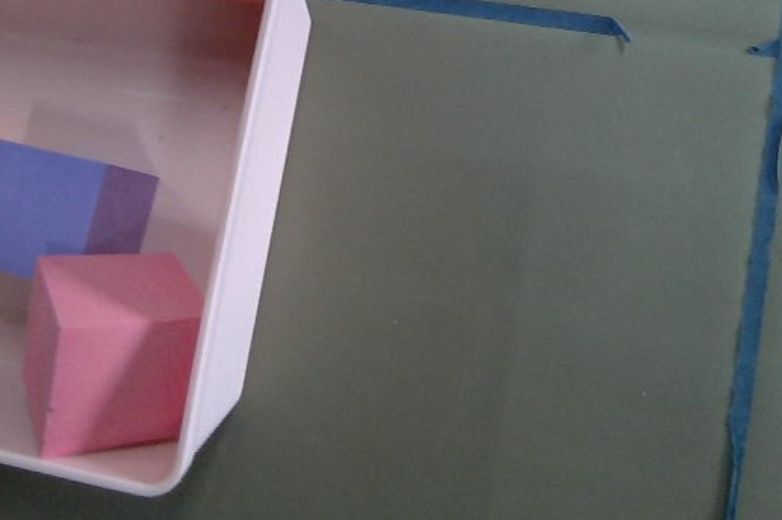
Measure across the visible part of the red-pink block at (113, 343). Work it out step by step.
Actual span ~ 8.3 cm
Edges: (113, 256), (113, 446)
Apparent span = 446 - 256 = 190 px
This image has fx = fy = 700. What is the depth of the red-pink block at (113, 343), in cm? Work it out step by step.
Depth = focal length * actual span / apparent span = 700 * 8.3 / 190 = 30.6 cm
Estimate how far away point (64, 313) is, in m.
0.273
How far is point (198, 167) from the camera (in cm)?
38.7
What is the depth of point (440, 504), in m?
0.355
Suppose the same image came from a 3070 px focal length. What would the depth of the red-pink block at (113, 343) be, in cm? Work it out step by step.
Depth = focal length * actual span / apparent span = 3070 * 8.3 / 190 = 134.1 cm
